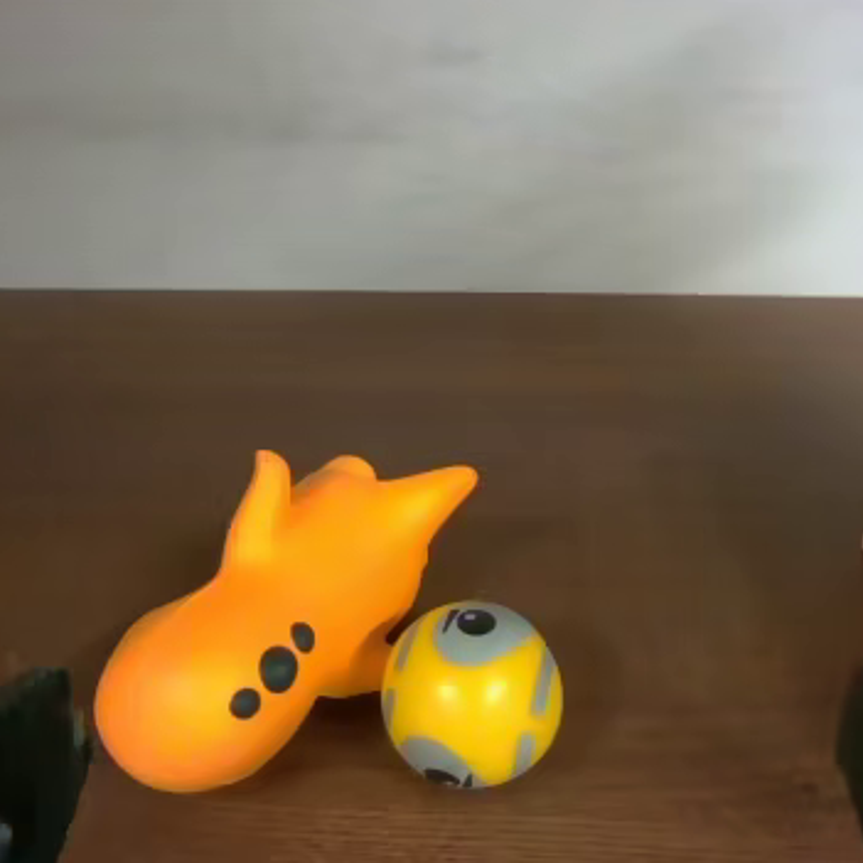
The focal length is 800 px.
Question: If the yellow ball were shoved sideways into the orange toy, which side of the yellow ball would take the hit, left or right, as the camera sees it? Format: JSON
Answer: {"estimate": "left"}

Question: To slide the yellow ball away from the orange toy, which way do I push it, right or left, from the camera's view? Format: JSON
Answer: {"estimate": "right"}

